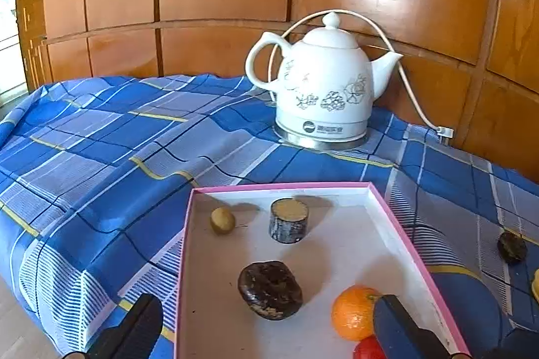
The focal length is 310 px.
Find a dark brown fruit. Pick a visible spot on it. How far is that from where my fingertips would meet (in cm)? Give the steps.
Where the fingertips would meet: pixel (266, 292), depth ≈ 13.1 cm
Dark brown fruit: pixel (270, 291), depth ≈ 20.3 cm
Forward = object depth − fingertip depth = 20.3 − 13.1 = 7.2 cm
Right of the fingertips ≈ 0.3 cm
Down from the fingertips ≈ 1.8 cm
Total distance = √(forward² + right² + down²) = √(7.2² + 0.3² + 1.8²) = 7.4 cm
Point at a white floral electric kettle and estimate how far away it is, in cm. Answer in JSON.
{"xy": [325, 87], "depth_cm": 38.1}
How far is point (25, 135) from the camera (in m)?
0.495
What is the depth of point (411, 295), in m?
0.230
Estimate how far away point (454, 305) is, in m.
0.209
